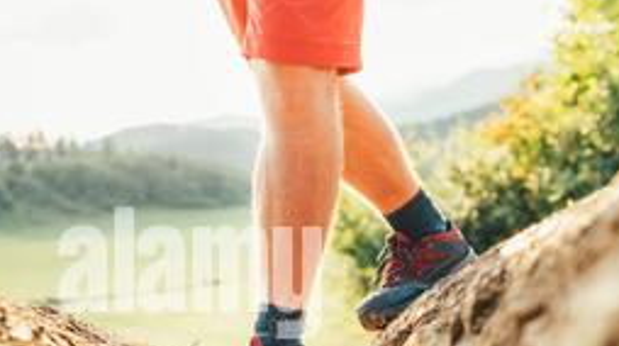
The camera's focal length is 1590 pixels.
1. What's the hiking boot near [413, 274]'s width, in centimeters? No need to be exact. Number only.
10
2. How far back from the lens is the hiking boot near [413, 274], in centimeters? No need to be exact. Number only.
244
